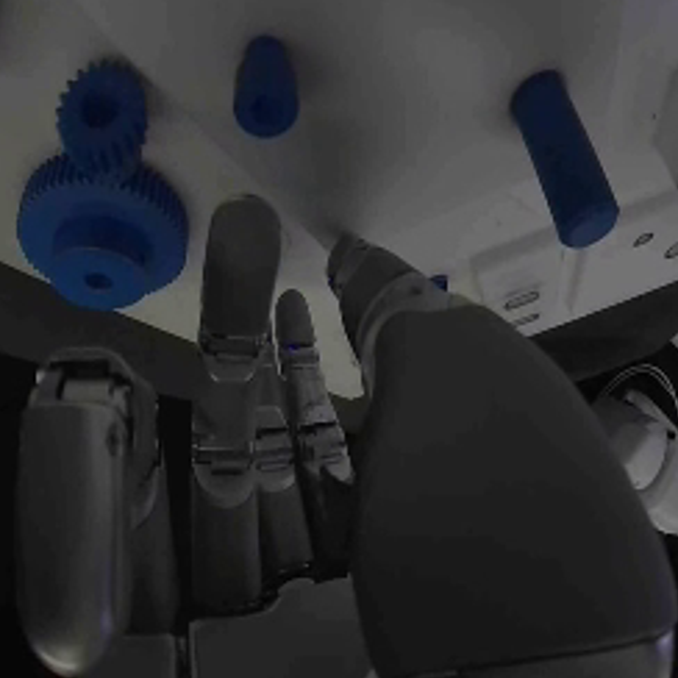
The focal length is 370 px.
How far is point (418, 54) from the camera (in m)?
0.076
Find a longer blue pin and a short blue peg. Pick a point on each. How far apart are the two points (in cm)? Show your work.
Longer blue pin: at (565, 156), depth ≈ 7.9 cm
Short blue peg: at (265, 87), depth ≈ 6.2 cm
Difference across the image ≈ 6.7 cm
Depth difference = 7.9 - 6.2 = 1.7 cm
Total distance = √(difference across the image² + depth difference²) = √(6.7² + 1.7²) = 6.9 cm
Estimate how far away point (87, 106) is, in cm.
6.8
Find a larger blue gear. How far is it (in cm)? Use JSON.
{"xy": [98, 226], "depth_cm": 9.3}
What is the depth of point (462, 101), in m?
0.090
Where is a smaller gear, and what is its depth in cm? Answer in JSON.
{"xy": [98, 112], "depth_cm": 7.2}
